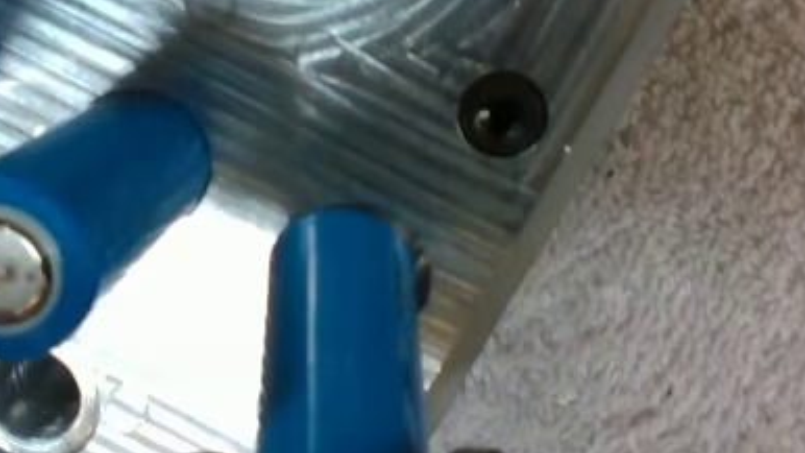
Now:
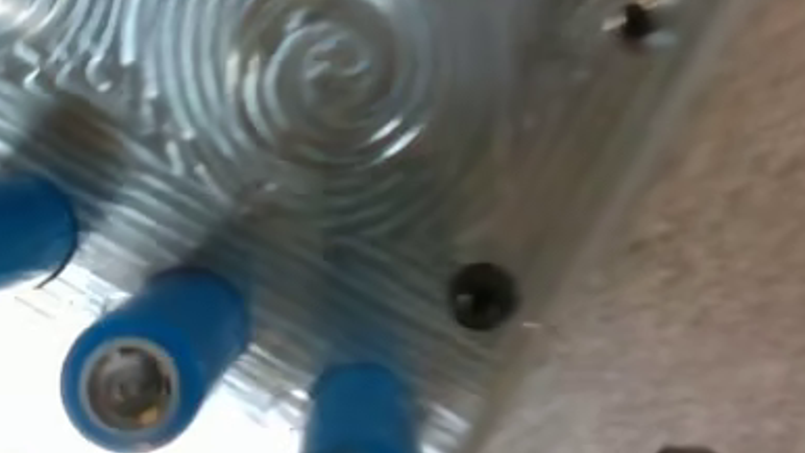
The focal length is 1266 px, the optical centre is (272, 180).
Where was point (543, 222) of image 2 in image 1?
[581, 14]
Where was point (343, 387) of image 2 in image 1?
[319, 236]
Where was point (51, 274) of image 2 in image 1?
out of view
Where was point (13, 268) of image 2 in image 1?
out of view
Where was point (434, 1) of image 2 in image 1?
out of view
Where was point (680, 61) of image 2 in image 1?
out of view
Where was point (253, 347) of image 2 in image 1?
[218, 185]
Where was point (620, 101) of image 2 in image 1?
out of view
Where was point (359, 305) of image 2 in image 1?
[346, 130]
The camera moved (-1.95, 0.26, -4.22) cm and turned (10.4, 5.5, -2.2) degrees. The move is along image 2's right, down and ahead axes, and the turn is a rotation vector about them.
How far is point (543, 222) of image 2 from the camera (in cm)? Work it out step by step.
Same point in image 1: (581, 14)
Lens distortion: small
Without the rotation = (581, 14) rotated by (-10.4, -5.5, 2.2) degrees = (455, 255)
Disparity in x = 455 - 543 = -88 px
Pixels from centre = 455 - 272 = 183 px
Depth = (focal length * move right - pixels from centre * move ahead) / disparity = (1266 * (-1.95) - 183 * (-4.22)) / (-88) = (-2468.7 - (-772.26)) / (-88) = -1696.44 / (-88) = 19.3 cm
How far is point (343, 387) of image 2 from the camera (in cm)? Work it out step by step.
Same point in image 1: (319, 236)
Lens distortion: small
Without the rotation = (319, 236) rotated by (-10.4, -5.5, 2.2) degrees = (190, 470)
Disparity in x = 190 - 343 = -153 px
Pixels from centre = 190 - 272 = -82 px
Depth = (focal length * move right - pixels from centre * move ahead) / disparity = (1266 * (-1.95) - (-82) * (-4.22)) / (-153) = (-2468.7 - 346.04) / (-153) = -2814.74 / (-153) = 18.4 cm
